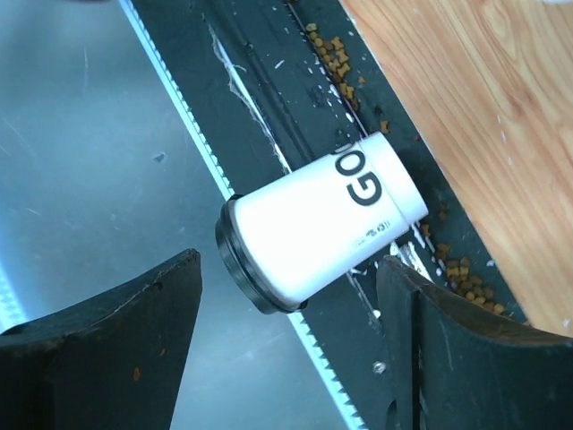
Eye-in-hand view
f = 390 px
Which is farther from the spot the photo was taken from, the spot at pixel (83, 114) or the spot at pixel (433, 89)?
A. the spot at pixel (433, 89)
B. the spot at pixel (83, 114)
B.
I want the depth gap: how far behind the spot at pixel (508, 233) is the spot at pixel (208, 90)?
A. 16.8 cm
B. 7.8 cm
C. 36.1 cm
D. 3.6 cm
B.
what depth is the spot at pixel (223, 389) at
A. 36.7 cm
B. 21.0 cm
A.
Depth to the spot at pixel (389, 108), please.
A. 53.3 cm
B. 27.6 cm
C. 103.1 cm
B.
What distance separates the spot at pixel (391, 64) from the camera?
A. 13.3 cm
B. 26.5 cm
B.
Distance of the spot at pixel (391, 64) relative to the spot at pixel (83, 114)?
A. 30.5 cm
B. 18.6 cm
A.
